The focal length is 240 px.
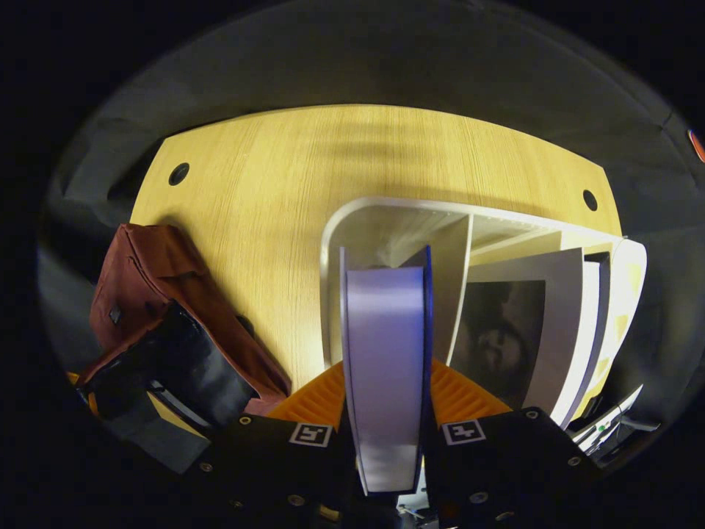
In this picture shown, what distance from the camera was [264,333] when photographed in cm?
30.5

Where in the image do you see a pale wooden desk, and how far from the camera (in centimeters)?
(321, 184), 31.8 centimeters

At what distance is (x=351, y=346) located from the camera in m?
0.100

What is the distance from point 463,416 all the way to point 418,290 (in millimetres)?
67

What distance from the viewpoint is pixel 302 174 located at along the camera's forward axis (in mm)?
320

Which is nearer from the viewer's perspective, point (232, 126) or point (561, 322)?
point (561, 322)

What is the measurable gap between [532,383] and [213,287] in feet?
1.205

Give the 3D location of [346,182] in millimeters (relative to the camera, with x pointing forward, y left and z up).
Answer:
(317, 10, 130)

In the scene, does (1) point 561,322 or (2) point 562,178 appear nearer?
(1) point 561,322

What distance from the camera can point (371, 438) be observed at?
8.8cm

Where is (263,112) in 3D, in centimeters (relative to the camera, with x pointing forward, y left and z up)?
(33.2, 17.5, 31.5)

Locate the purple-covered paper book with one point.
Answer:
[385, 359]

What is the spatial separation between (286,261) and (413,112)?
34.8cm

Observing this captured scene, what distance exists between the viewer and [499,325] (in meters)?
0.144

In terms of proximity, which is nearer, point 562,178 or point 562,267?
point 562,267

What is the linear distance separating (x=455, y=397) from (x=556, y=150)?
22.22 inches

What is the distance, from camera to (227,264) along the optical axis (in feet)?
1.035

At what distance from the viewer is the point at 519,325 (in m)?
0.119

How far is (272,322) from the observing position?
1.004 ft
